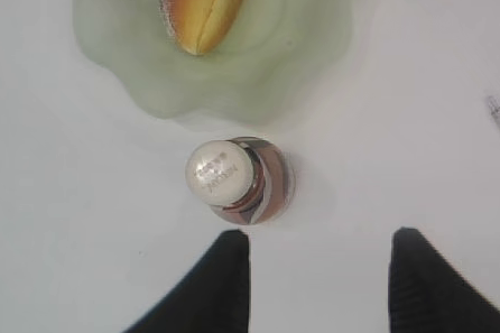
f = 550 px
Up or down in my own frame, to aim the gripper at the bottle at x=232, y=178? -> down
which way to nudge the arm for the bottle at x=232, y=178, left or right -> left
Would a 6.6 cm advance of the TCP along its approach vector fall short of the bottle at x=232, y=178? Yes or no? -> yes
